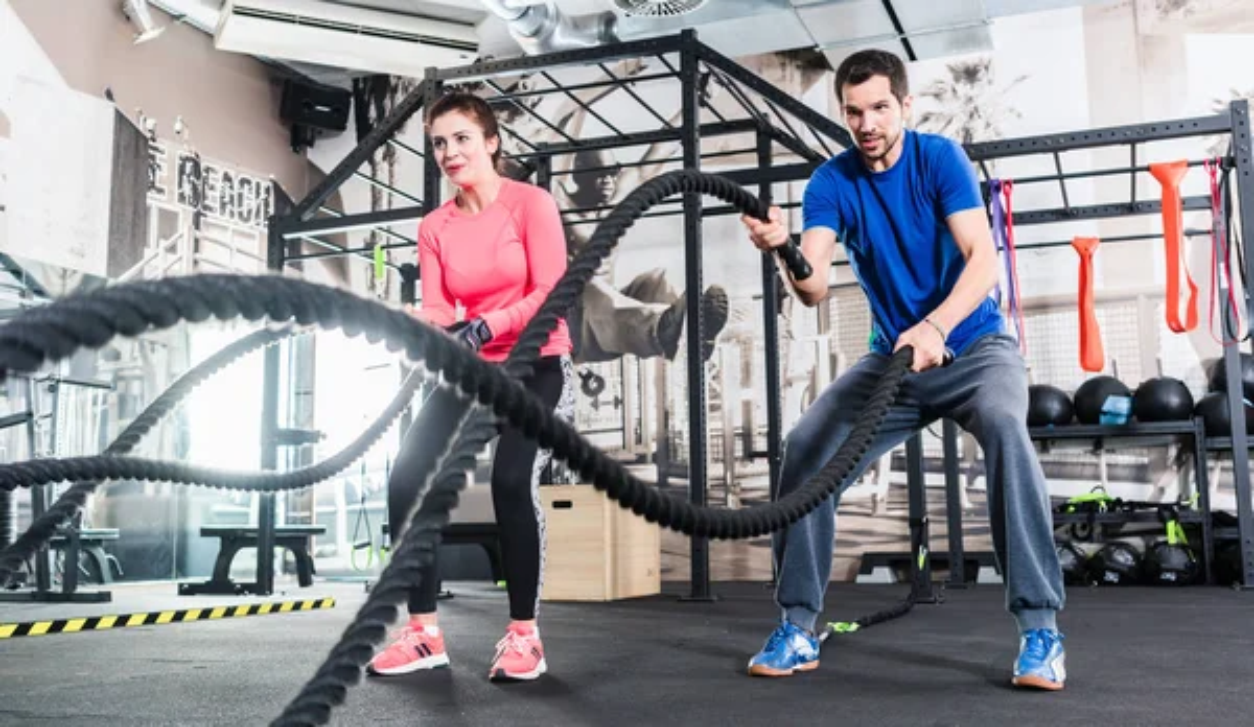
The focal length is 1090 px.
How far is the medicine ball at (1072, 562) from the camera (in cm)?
571.9
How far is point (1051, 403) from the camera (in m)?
6.05
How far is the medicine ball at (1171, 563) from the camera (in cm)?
552.0
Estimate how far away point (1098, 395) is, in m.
5.98
